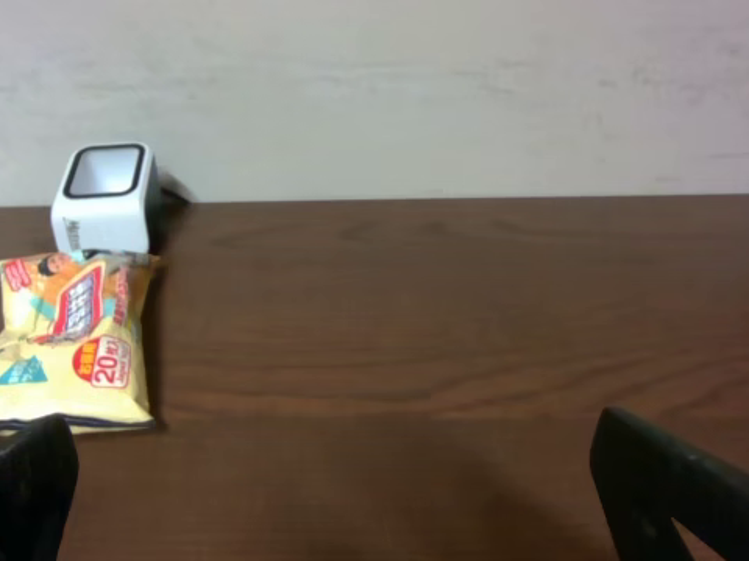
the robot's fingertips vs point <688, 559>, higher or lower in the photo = higher
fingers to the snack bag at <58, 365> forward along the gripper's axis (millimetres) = 178
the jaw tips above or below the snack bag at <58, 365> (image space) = below
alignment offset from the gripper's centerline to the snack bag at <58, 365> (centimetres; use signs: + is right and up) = -16.0, -10.0
